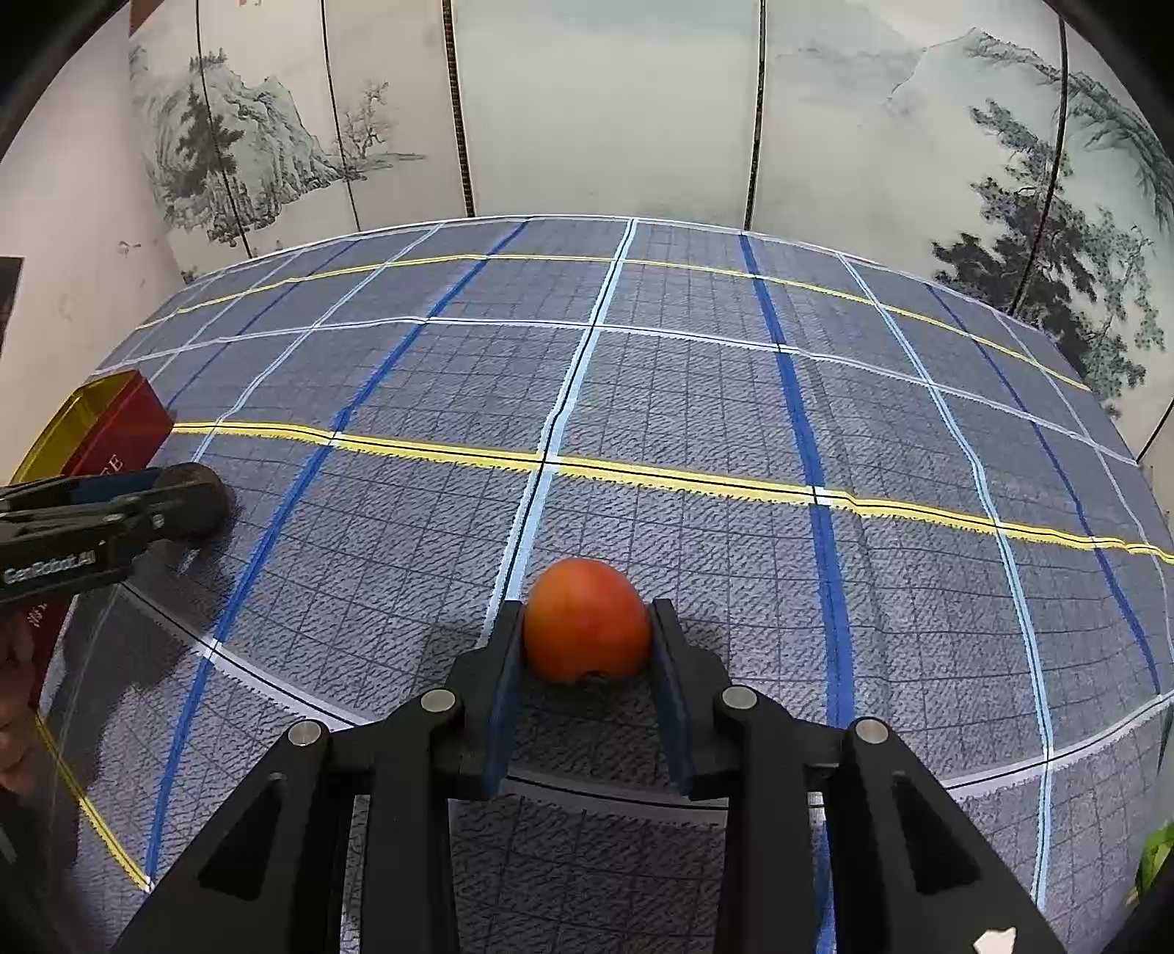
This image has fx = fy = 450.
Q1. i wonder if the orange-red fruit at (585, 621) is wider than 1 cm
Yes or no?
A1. yes

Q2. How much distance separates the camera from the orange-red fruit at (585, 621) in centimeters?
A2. 9.8 cm

